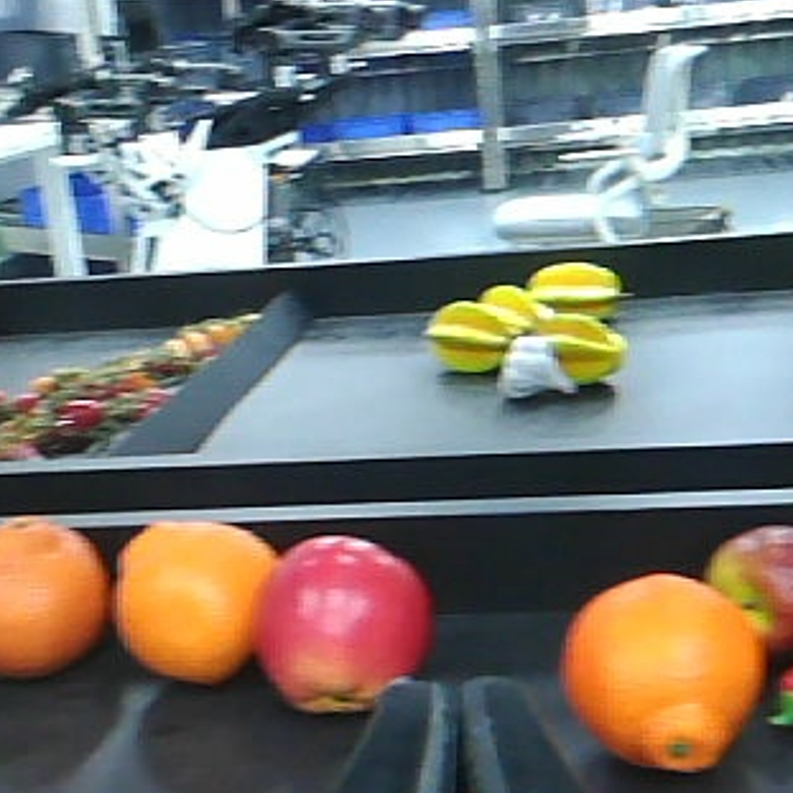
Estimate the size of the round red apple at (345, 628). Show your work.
Actual span ≈ 9.2 cm
Endpoints: (345, 536), (345, 710)
Apparent span = 710 - 536 = 174 px
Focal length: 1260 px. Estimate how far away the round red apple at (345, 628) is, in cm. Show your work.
Depth = focal length * actual span / apparent span = 1260 * 9.2 / 174 = 66.6 cm
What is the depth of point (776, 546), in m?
0.68
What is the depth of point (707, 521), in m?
0.76
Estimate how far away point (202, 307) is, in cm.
162.0
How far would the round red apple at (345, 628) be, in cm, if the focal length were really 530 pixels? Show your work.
Depth = focal length * actual span / apparent span = 530 * 9.2 / 174 = 28.0 cm
